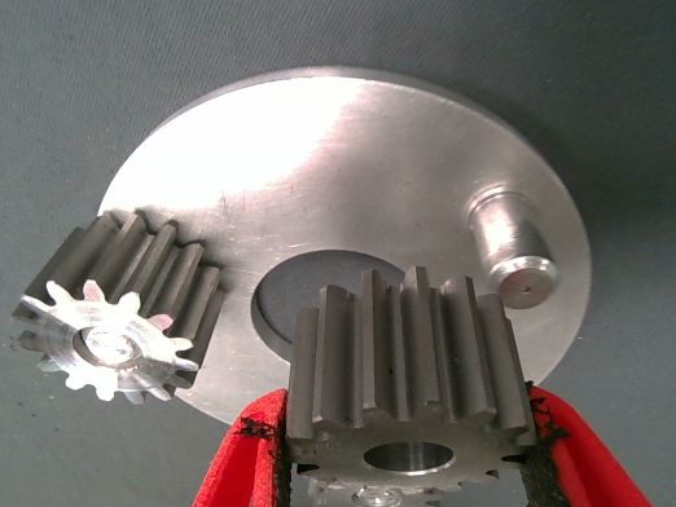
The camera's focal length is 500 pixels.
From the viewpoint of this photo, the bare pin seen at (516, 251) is 100 millimetres away.
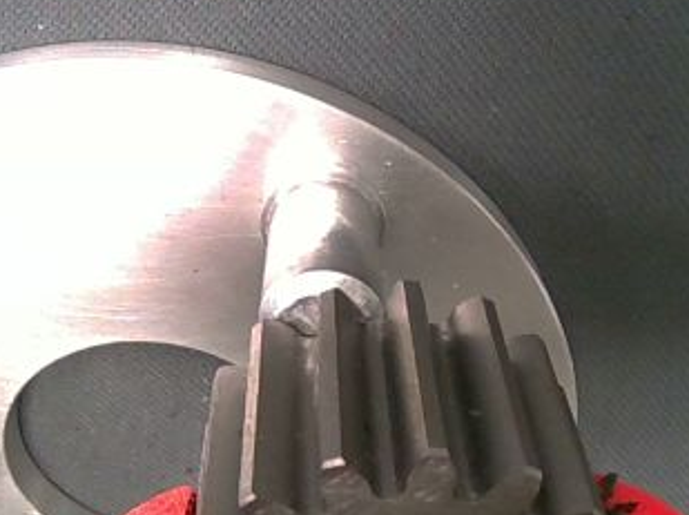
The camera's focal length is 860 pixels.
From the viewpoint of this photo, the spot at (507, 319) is 127 millimetres away.
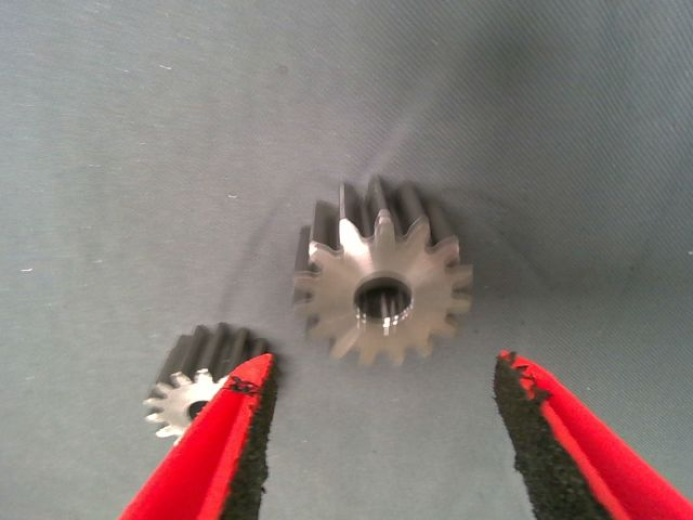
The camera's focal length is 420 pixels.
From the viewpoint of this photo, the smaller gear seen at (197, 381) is 133 millimetres away.
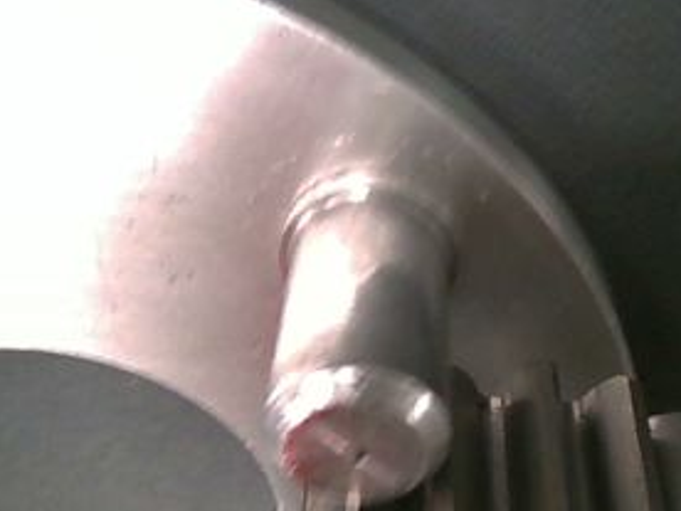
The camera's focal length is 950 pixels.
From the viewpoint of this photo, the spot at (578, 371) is 99 millimetres away.
